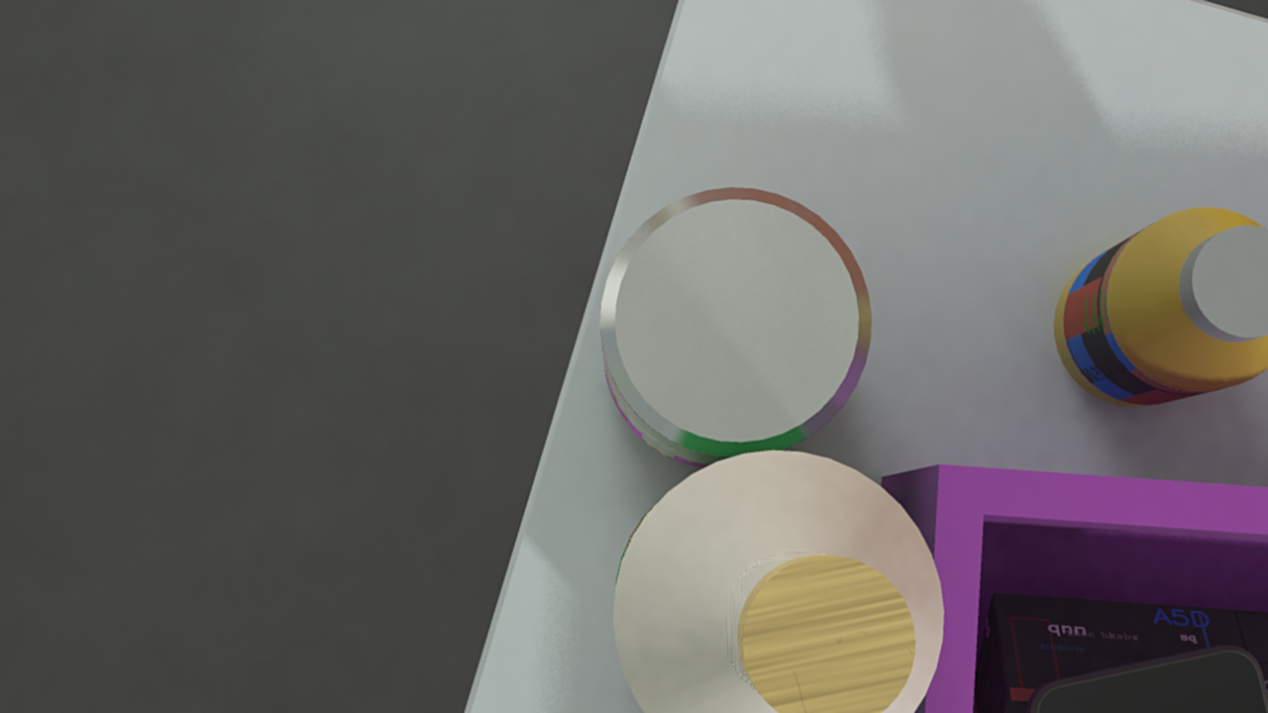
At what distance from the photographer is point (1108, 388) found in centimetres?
63.3

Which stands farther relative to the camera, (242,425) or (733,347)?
(242,425)

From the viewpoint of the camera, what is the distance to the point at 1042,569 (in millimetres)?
650

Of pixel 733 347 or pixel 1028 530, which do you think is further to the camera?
pixel 1028 530

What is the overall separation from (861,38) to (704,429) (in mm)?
183

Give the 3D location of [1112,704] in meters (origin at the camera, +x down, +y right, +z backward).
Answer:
(0.098, 0.135, -0.574)

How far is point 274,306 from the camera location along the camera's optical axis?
1.29 meters

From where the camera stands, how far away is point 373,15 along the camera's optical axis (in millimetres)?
1303

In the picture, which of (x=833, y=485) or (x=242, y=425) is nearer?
(x=833, y=485)

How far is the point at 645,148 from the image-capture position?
664mm

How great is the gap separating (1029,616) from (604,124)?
73.2cm

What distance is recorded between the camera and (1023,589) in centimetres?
65.0

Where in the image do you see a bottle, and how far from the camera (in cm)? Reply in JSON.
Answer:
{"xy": [771, 614], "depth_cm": 35.2}

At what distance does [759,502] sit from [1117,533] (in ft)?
0.81

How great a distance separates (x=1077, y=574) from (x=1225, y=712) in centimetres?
8.5

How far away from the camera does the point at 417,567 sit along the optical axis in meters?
1.27

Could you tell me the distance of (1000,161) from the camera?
0.67m

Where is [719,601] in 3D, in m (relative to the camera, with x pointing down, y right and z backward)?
(0.050, 0.018, -0.418)
